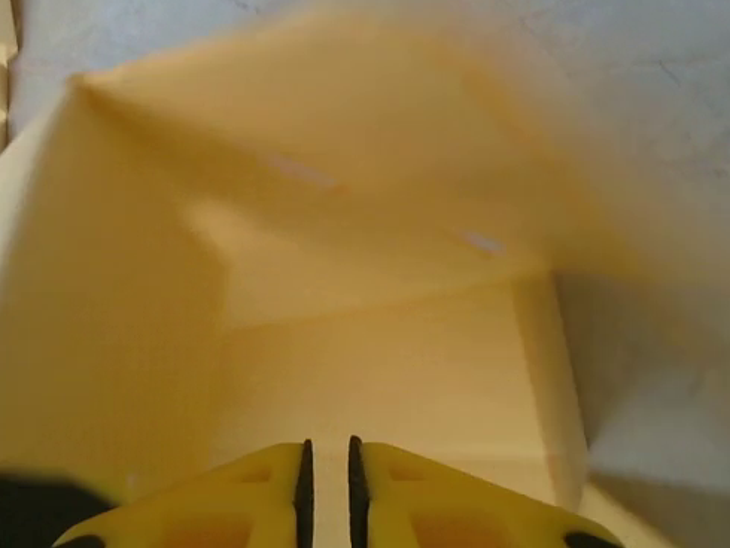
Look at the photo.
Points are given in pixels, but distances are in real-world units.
the spot at column 291, row 383 to the spot at column 531, row 303 straight line:
8.7 cm
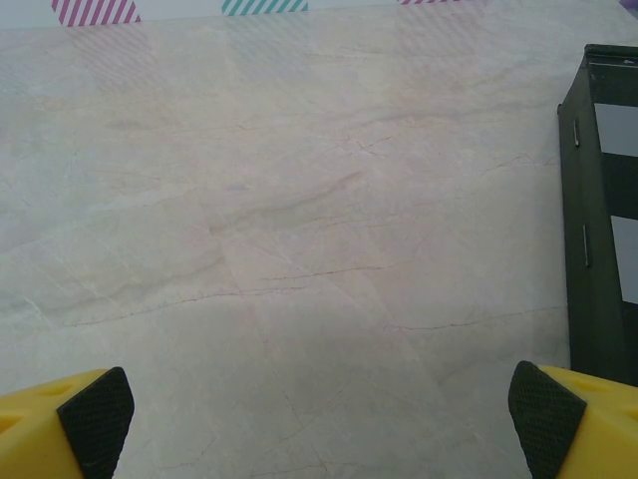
the spot at column 330, row 253 to the spot at column 152, row 41 straight line:
31.1 cm
